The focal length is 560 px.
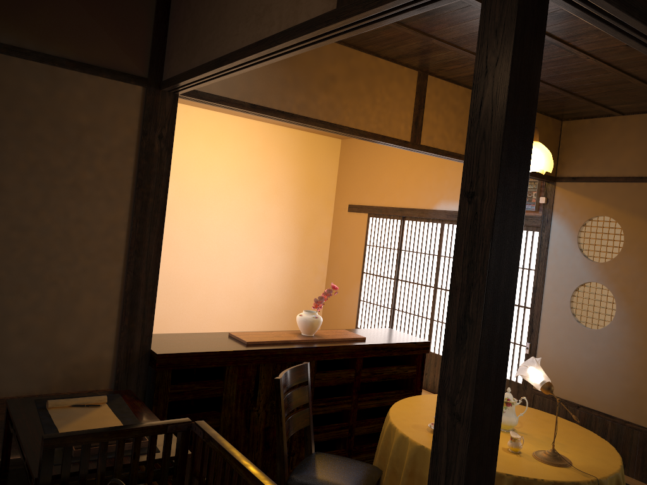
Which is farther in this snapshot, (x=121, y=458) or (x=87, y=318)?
(x=87, y=318)

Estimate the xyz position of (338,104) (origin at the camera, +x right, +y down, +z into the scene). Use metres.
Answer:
(0.11, -0.84, 3.87)

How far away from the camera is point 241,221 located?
743 cm

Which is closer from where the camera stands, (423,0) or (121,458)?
(423,0)

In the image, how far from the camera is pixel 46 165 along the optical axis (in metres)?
2.85

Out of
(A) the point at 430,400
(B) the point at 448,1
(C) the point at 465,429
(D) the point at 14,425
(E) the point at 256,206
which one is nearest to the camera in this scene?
(C) the point at 465,429

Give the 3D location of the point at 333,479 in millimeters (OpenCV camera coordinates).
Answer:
(54, 1320, 2918)

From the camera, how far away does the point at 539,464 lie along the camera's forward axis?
2.87 m

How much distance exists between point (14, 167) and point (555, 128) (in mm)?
4580

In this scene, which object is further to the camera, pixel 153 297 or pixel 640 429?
pixel 640 429

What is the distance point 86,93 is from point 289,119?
4.08ft

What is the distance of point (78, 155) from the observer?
293 cm

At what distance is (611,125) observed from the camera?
16.4 ft

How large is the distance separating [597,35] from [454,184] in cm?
328

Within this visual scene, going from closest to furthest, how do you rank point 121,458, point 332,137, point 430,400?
1. point 121,458
2. point 430,400
3. point 332,137

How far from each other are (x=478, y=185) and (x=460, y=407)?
0.50 meters

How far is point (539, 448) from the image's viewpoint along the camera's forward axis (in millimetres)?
3104

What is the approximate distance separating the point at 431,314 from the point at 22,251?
15.7ft

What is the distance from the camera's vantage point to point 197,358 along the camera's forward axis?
3270 mm

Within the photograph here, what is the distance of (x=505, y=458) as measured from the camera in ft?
9.52

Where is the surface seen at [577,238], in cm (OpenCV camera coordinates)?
(235, 11, 517)

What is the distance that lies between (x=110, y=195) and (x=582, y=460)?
2.91m

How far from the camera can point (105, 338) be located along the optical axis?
307 cm
